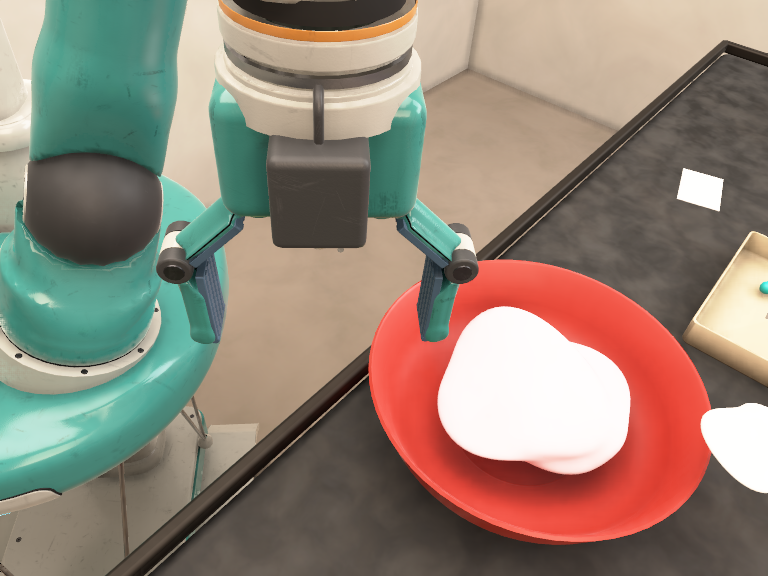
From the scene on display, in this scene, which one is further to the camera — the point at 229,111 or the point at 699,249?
the point at 699,249

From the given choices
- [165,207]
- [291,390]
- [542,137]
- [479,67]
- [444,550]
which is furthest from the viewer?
[479,67]

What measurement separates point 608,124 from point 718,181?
70.15 inches

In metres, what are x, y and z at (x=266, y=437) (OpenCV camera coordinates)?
(-0.108, 0.138, 0.576)

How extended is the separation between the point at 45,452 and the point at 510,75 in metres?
2.627

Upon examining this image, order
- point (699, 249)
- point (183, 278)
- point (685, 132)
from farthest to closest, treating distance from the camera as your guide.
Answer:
point (685, 132) → point (699, 249) → point (183, 278)

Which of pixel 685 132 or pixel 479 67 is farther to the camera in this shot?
pixel 479 67

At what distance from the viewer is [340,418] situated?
24.21 inches

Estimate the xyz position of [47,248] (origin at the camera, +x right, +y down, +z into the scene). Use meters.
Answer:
(-0.271, -0.032, 0.504)

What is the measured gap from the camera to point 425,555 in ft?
1.724

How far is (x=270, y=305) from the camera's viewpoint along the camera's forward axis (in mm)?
1774

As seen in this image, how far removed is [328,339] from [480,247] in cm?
61.8

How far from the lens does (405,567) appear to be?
20.38 inches

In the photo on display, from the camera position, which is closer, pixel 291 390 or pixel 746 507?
pixel 746 507

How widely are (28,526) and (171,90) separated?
0.941 metres

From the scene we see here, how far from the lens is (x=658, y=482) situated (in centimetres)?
53.6

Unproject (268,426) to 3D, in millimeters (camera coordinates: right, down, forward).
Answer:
(-276, 331, 1496)

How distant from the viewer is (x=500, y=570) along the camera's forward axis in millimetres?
521

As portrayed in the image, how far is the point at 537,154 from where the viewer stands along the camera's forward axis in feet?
7.951

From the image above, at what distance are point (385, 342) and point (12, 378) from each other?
343 millimetres

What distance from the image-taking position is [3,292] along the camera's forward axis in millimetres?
535

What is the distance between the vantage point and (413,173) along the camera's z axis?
0.721 feet

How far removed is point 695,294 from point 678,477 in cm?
33.1
